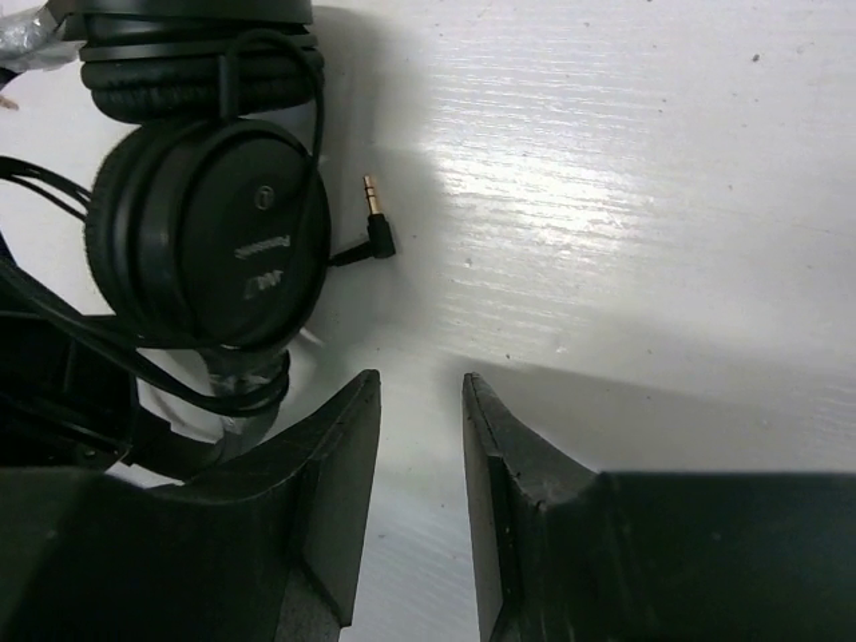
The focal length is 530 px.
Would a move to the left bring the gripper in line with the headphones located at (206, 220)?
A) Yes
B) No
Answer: A
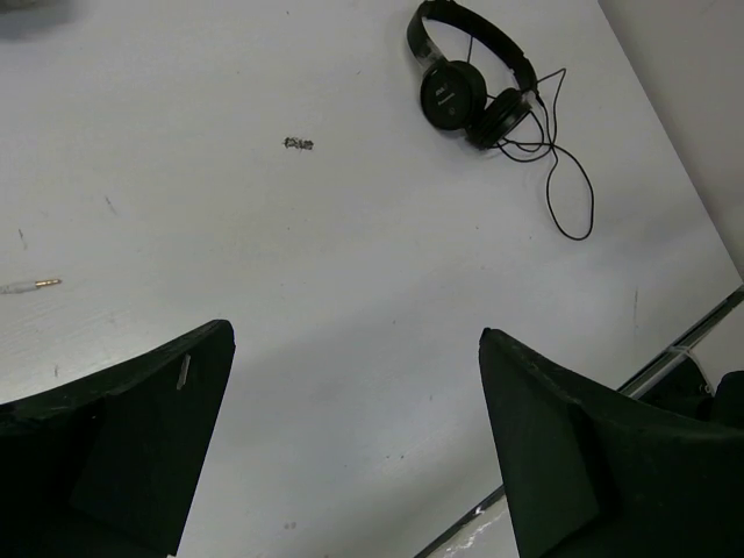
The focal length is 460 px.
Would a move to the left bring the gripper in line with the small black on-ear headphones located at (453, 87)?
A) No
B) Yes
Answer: A
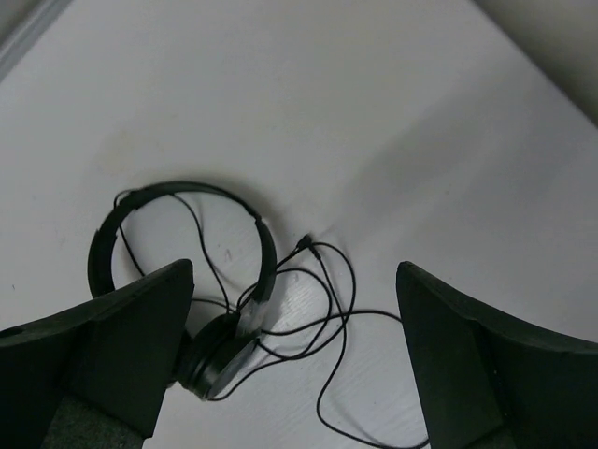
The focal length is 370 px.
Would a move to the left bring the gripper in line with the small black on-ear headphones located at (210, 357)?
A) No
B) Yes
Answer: B
